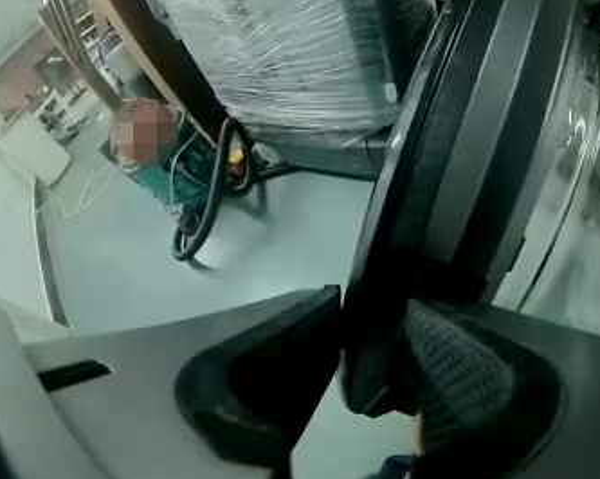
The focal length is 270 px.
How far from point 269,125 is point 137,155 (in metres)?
0.478

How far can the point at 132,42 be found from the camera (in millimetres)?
869

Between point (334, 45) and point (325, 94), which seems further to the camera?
point (325, 94)

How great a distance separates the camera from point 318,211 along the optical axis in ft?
3.035

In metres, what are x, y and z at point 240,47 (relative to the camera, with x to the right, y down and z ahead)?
(-0.171, -0.452, 0.571)

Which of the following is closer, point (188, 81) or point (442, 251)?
point (442, 251)

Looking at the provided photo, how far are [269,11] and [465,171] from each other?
0.592 m

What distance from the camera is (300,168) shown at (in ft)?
3.360

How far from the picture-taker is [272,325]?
8.0 cm

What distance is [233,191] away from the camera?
3.412ft

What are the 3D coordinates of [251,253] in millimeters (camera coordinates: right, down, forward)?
(-167, 48, 984)

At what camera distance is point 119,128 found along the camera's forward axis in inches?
35.14

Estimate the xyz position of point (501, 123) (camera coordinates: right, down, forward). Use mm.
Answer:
(58, -31, 59)

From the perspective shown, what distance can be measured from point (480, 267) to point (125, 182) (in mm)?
1888

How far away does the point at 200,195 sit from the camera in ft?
3.483

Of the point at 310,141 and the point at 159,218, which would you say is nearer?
the point at 310,141

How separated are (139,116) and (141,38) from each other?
347 mm

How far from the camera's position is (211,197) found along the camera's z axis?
82.6 centimetres

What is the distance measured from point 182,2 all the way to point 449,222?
2.677 ft

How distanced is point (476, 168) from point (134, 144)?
105.9 cm

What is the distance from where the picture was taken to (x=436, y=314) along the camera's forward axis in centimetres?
7.8

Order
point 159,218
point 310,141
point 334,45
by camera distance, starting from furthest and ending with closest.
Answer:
point 159,218
point 310,141
point 334,45

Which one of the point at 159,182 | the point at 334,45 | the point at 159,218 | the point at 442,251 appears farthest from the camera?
the point at 159,218
